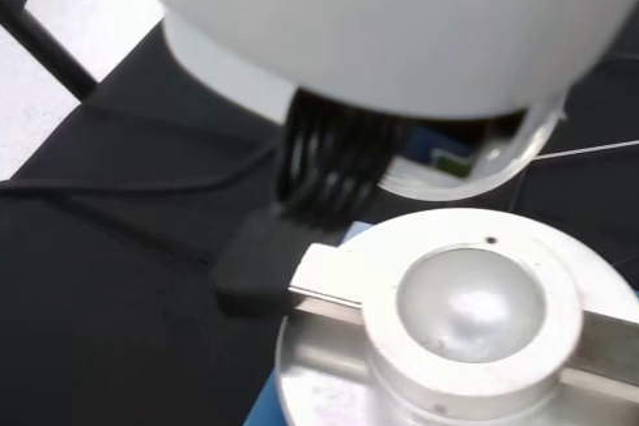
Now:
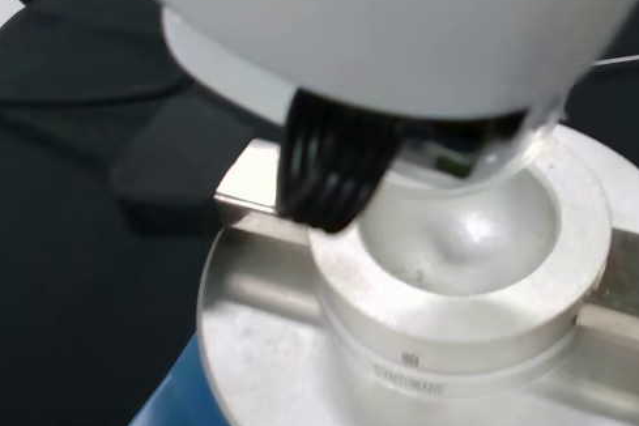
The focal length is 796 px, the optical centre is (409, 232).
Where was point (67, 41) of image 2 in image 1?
[121, 133]
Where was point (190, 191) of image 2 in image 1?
[270, 285]
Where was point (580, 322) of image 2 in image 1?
[562, 380]
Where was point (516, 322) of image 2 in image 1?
[516, 381]
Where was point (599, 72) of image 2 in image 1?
[573, 160]
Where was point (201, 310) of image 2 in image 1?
[279, 372]
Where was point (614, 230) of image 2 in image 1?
[585, 312]
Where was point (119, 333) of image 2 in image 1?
[185, 388]
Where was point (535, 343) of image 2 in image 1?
[530, 396]
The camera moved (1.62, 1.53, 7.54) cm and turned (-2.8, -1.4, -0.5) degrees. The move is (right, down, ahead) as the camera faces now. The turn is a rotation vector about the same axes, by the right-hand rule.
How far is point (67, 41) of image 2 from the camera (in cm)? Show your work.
In image 1: (121, 133)
Lens distortion: small
Without the rotation = (121, 133) rotated by (2.8, 1.4, 0.5) degrees = (142, 92)
Parallax in x = 142 - 67 = 75 px
Pixels from centre = 142 - 409 = -267 px
Depth = (focal length * move right - pixels from centre * move ahead) / parallax = (796 * 1.62 - (-267) * 7.54) / 75 = (1289.52 - (-2013.18)) / 75 = 3302.7 / 75 = 44.0 cm
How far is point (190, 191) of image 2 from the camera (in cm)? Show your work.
In image 1: (270, 285)
Lens distortion: small
Without the rotation = (270, 285) rotated by (2.8, 1.4, 0.5) degrees = (290, 245)
Parallax in x = 290 - 190 = 100 px
Pixels from centre = 290 - 409 = -119 px
Depth = (focal length * move right - pixels from centre * move ahead) / parallax = (796 * 1.62 - (-119) * 7.54) / 100 = (1289.52 - (-897.26)) / 100 = 2186.78 / 100 = 21.9 cm
